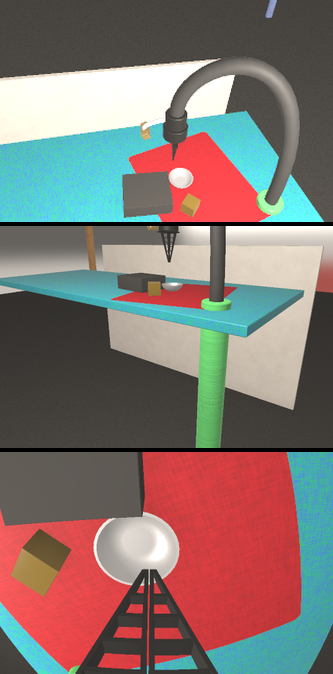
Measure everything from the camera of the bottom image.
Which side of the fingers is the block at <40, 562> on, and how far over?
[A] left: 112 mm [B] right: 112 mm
[A] left: 112 mm
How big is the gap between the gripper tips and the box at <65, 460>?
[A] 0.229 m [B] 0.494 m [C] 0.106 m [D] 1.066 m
[C] 0.106 m
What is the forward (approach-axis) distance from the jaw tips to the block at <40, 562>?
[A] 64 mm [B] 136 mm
[A] 64 mm
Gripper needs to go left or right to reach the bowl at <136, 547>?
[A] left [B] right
[A] left
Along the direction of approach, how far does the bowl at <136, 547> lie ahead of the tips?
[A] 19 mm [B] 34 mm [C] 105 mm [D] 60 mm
[C] 105 mm
